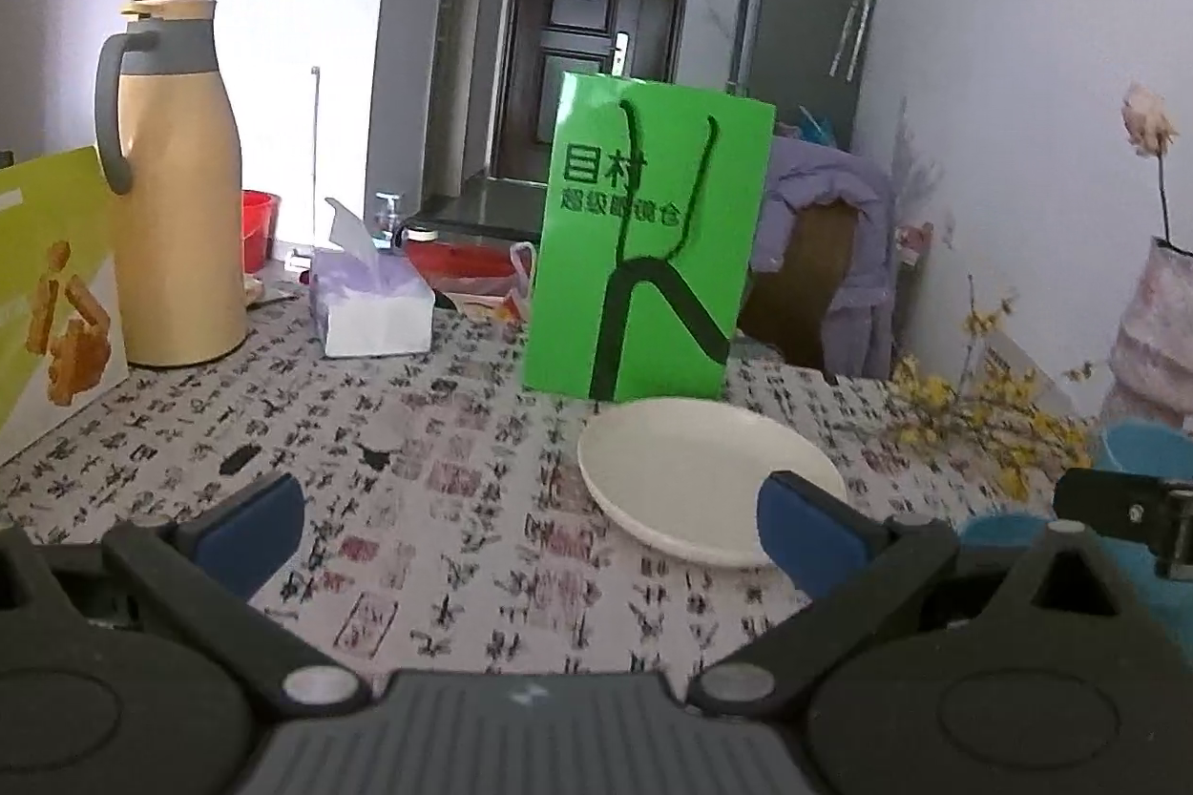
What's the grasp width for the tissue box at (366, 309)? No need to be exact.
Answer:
approximately 12 cm
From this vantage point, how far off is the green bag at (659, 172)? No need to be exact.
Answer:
approximately 59 cm
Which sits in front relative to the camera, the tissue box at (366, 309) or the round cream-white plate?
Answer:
the round cream-white plate
